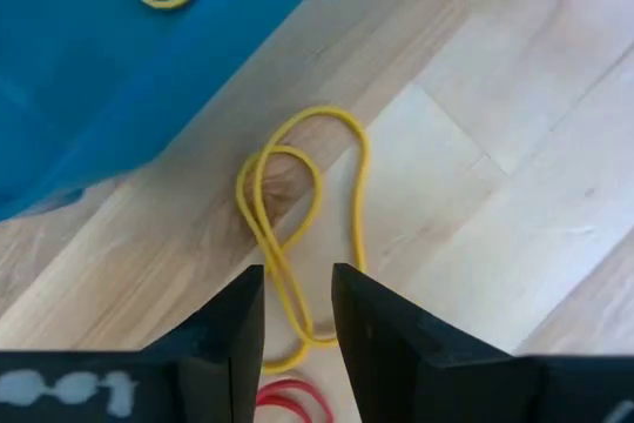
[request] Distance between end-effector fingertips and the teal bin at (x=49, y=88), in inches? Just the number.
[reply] 3.7
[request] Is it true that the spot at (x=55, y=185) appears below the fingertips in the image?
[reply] no
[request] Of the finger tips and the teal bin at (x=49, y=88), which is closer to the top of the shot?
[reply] the teal bin at (x=49, y=88)
